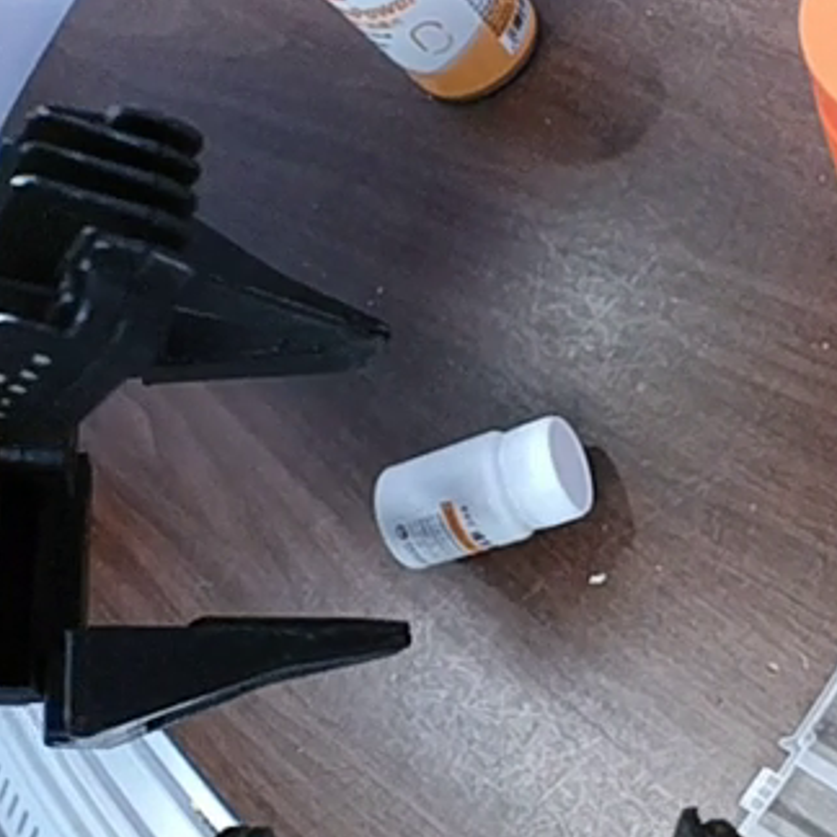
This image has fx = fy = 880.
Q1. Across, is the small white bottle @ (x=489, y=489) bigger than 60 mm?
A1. No.

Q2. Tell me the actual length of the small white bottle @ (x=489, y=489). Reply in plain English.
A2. Along its longest axis, the small white bottle @ (x=489, y=489) measures 63 mm.

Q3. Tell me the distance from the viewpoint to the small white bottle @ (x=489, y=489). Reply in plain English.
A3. The distance from the camera to the small white bottle @ (x=489, y=489) is 240 mm.

